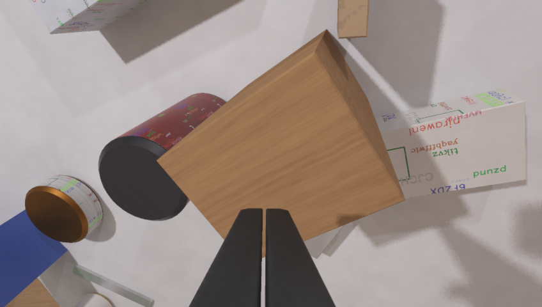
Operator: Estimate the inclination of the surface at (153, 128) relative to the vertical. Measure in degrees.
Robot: approximately 0°
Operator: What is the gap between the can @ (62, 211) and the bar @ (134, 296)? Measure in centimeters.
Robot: approximately 8.0 cm
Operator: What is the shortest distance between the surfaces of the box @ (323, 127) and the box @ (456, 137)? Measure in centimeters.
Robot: approximately 1.5 cm
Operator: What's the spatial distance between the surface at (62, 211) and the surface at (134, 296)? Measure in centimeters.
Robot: approximately 18.1 cm
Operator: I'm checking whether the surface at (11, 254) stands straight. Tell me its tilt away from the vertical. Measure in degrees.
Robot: approximately 0°
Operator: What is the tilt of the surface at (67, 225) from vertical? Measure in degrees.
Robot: approximately 90°
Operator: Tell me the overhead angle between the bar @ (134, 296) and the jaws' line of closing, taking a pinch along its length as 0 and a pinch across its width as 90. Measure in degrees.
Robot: approximately 22°
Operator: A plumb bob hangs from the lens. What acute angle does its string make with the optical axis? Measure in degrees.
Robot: approximately 28°
